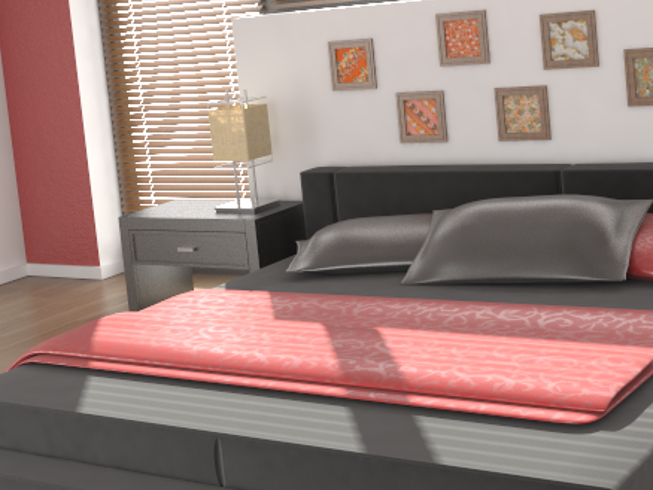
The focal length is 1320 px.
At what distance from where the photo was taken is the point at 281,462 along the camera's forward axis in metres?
2.98

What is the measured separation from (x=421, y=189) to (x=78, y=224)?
2.07m

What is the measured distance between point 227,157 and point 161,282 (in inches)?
27.9

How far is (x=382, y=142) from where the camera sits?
17.5 ft

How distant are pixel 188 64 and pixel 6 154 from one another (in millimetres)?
1093

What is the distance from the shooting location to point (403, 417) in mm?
3084

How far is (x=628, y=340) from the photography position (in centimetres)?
346

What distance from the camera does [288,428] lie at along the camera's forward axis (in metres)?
3.07

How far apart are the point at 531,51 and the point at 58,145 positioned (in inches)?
99.0

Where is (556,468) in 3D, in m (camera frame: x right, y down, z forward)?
(0.44, 0.43, 2.72)

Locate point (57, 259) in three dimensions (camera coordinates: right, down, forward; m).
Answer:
(-1.34, 0.08, 6.53)

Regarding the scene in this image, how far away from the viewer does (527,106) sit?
16.3 feet

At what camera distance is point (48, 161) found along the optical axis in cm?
642

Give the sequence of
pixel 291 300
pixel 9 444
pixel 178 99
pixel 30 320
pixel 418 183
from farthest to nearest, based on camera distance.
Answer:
1. pixel 178 99
2. pixel 30 320
3. pixel 418 183
4. pixel 291 300
5. pixel 9 444

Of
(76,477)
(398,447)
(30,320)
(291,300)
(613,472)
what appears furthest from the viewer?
(30,320)

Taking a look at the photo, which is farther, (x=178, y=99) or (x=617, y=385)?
(x=178, y=99)

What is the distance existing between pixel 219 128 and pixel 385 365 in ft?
7.37

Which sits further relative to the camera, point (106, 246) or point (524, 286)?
point (106, 246)

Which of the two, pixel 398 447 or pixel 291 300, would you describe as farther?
pixel 291 300

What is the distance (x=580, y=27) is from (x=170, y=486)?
2.50 metres

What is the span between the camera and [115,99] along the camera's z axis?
6383 mm

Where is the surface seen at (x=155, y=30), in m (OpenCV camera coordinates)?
(-0.81, -1.02, 6.21)

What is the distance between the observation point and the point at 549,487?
266 cm
